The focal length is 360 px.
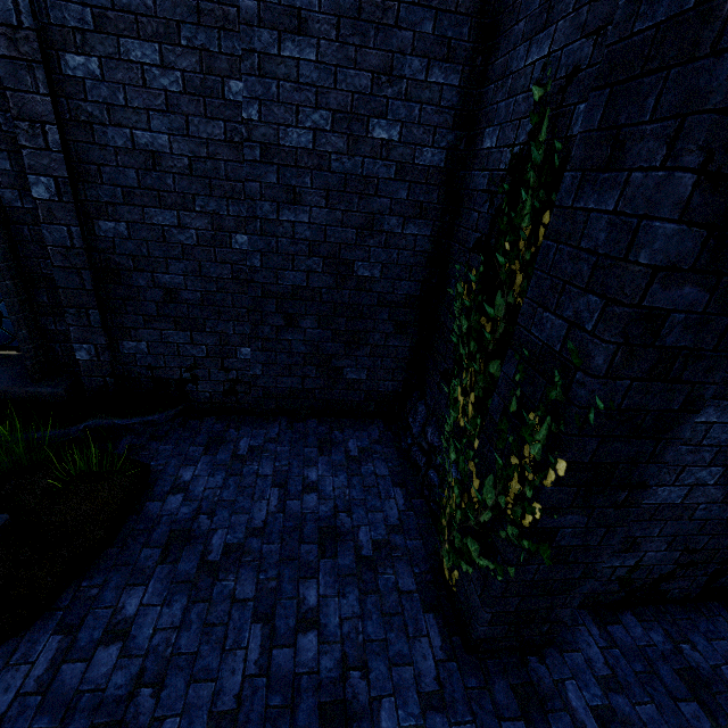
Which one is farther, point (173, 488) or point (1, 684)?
point (173, 488)

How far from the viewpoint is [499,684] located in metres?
2.87

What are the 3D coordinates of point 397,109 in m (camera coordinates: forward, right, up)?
(3.98, 0.37, 2.78)

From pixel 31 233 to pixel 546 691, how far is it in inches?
265

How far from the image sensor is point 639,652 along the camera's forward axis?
320 centimetres

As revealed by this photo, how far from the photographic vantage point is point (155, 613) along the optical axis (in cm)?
304

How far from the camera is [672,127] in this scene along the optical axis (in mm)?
1473

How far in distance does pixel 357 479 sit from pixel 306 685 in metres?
2.17

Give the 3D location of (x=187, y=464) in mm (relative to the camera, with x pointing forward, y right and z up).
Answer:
(4543, -2208, -1256)

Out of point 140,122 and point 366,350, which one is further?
point 366,350

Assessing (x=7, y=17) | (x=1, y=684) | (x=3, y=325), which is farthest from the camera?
(x=3, y=325)

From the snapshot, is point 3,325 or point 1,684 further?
point 3,325

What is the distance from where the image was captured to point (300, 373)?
5.34 metres

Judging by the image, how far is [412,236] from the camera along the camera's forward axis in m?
4.62

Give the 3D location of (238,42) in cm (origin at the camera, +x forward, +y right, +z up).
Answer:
(358, -124, 316)

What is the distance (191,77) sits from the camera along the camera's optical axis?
12.0 ft

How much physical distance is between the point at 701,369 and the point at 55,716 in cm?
450

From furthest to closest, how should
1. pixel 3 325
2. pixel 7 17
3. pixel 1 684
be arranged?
pixel 3 325
pixel 7 17
pixel 1 684

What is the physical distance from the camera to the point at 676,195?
146 cm

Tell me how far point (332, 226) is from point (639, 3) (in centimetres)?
325

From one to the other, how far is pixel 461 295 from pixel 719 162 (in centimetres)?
241

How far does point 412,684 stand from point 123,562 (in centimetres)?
274

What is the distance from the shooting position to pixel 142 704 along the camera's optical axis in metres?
2.53
